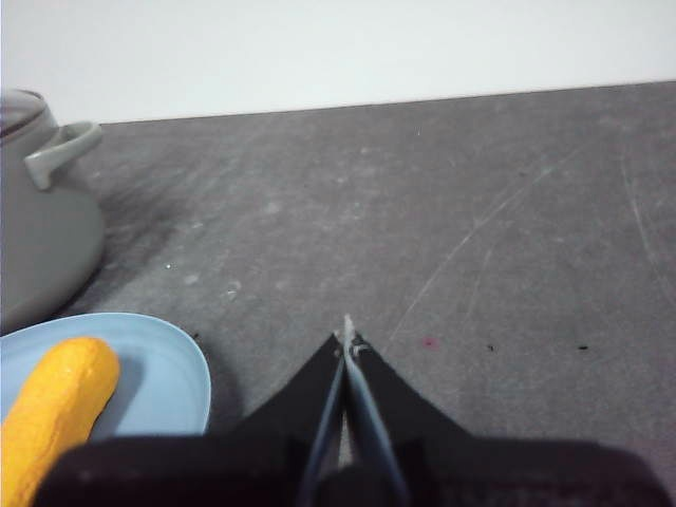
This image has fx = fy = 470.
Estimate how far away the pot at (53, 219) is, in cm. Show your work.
Actual size ≈ 14.5 cm
Opposite edges: (51, 115), (51, 312)
Size in the image = 312 - 115 = 197 px
Distance from the camera = focal length × actual size / size in the image = 470 × 14.5 / 197 = 34.6 cm
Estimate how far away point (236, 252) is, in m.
0.421
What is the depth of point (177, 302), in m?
0.367
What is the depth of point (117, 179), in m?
0.596
